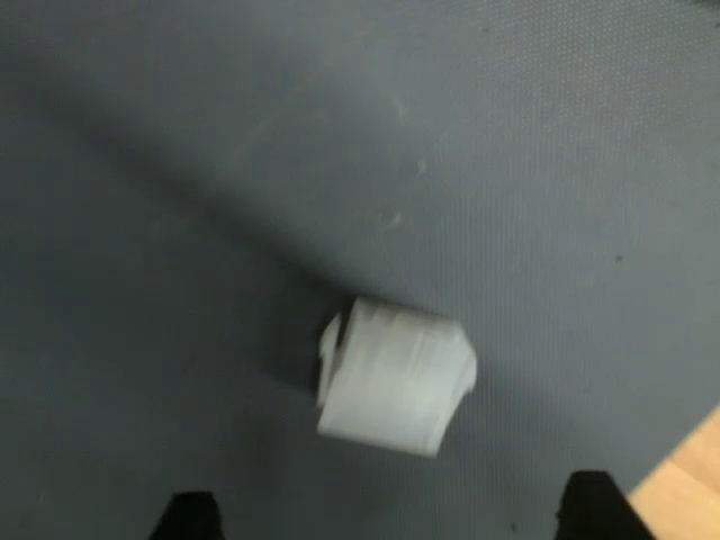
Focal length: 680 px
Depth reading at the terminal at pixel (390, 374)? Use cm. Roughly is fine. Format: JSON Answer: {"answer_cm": 13}
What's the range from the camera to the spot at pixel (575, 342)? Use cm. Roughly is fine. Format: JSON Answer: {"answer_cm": 15}
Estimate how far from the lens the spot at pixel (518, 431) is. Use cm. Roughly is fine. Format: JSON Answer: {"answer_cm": 15}
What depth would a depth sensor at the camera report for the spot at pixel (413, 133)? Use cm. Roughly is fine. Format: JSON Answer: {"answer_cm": 13}
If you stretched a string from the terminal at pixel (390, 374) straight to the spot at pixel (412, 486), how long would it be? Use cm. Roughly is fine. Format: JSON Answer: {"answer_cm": 4}
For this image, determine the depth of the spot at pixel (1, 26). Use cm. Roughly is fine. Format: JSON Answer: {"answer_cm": 12}
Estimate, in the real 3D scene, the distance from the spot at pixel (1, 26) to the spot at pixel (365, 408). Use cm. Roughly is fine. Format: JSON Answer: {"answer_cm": 10}
